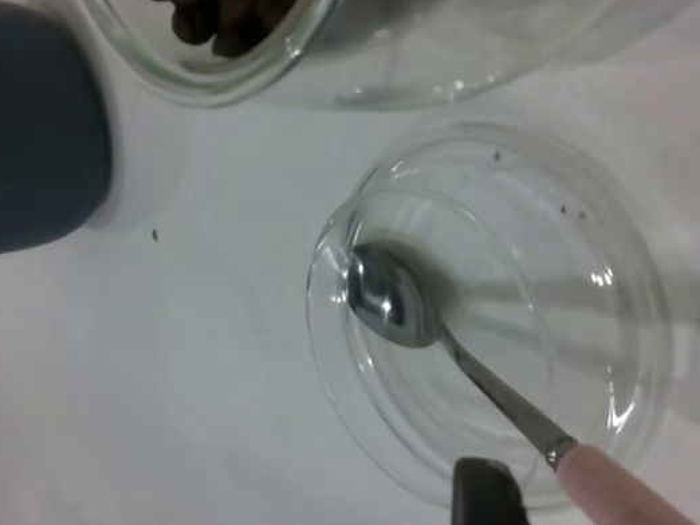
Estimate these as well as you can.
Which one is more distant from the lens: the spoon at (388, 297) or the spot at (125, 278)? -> spot at (125, 278)
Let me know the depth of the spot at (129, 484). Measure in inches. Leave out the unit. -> 15.5
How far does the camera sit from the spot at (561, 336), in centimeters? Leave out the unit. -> 18.7
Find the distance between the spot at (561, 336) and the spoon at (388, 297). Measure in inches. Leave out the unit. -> 1.8
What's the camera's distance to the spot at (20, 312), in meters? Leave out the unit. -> 0.444
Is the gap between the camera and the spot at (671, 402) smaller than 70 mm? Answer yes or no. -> No.
